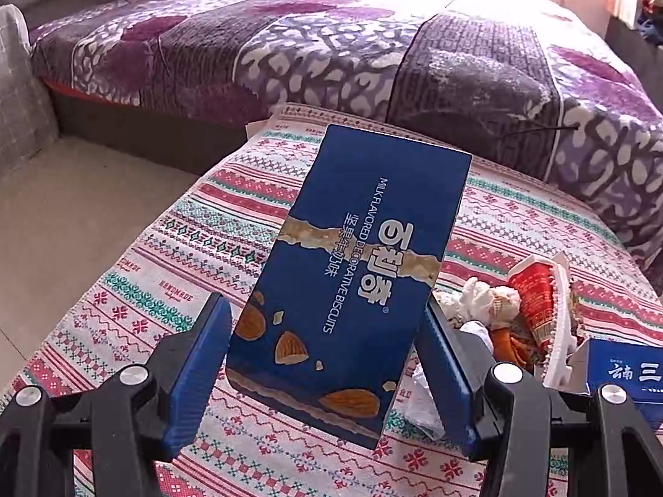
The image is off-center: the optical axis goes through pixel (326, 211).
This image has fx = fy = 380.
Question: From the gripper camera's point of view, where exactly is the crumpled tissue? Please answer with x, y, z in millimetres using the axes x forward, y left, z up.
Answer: (283, -126, -74)

